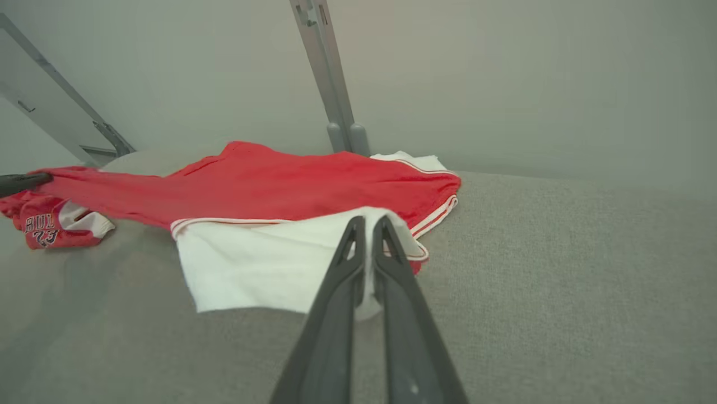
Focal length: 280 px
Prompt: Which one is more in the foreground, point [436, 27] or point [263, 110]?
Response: Point [436, 27].

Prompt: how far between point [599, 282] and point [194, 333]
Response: 0.404 m.

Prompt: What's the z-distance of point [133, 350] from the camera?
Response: 0.287 m.

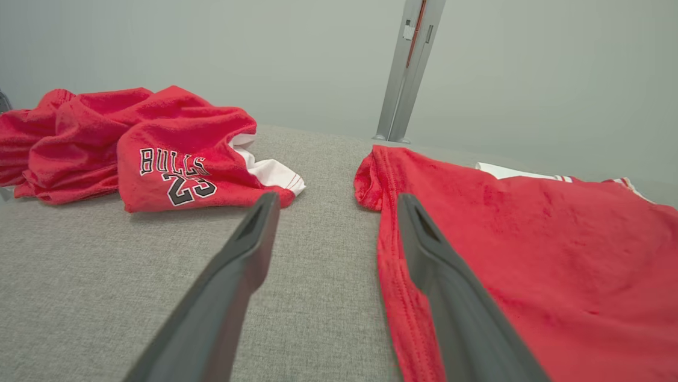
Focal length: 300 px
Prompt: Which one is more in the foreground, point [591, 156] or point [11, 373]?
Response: Point [11, 373].

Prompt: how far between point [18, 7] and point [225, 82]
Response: 0.476 m.

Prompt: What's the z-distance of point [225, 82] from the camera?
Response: 0.672 m.

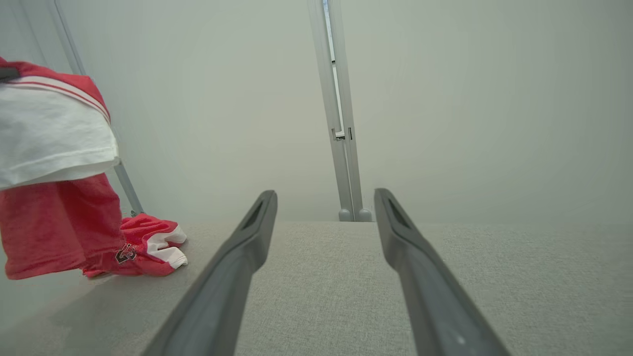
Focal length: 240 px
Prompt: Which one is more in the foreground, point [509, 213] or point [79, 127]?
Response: Point [79, 127].

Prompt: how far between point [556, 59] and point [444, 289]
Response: 0.691 m.

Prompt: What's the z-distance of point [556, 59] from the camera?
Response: 0.487 m.

